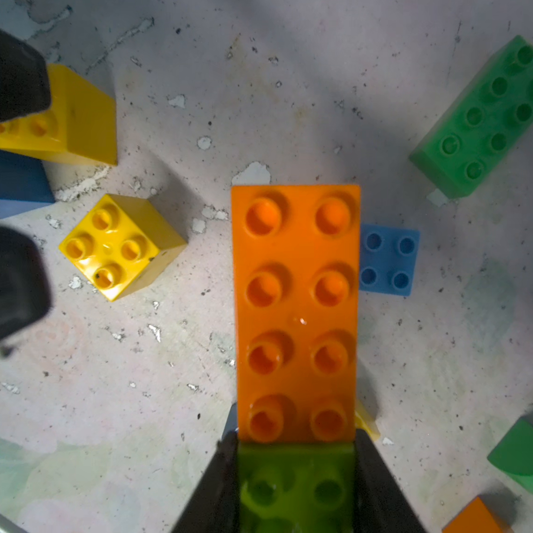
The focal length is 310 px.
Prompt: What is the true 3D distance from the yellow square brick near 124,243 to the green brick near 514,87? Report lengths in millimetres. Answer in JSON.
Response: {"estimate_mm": 188}

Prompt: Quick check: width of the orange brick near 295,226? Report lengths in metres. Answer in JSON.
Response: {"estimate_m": 0.028}

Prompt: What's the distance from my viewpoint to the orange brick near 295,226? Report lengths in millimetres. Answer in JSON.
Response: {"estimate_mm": 71}

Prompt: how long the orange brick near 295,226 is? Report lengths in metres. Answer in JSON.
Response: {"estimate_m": 0.058}

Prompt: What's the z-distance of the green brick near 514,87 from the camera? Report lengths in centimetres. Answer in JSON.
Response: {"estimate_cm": 14.6}

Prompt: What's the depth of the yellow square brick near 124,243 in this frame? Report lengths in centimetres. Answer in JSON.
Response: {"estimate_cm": 13.3}

